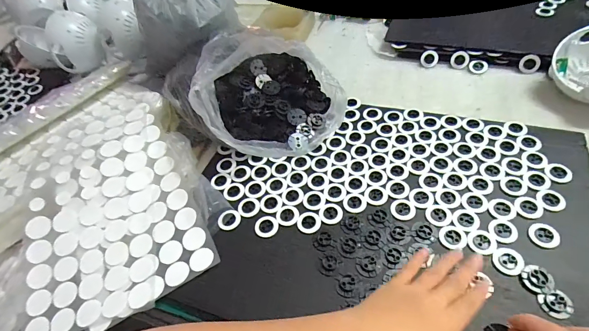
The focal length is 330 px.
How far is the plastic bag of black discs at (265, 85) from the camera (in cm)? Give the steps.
Edges: (162, 92), (344, 92)
Physical size ~ 26.3 cm
Size in the image = 344 - 162 = 182 px
Depth = focal length * physical size / size in the image = 330 * 26.3 / 182 = 47.7 cm
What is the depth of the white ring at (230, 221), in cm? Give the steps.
Edges: (217, 220), (241, 220)
Physical size ~ 2.9 cm
Size in the image = 241 - 217 = 24 px
Depth = focal length * physical size / size in the image = 330 * 2.9 / 24 = 39.9 cm
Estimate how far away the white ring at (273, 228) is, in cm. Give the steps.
Edges: (254, 226), (278, 226)
Physical size ~ 3.0 cm
Size in the image = 278 - 254 = 24 px
Depth = focal length * physical size / size in the image = 330 * 3.0 / 24 = 41.2 cm
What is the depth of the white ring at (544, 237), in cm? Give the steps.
Edges: (528, 235), (560, 235)
Physical size ~ 3.5 cm
Size in the image = 560 - 528 = 32 px
Depth = focal length * physical size / size in the image = 330 * 3.5 / 32 = 36.1 cm
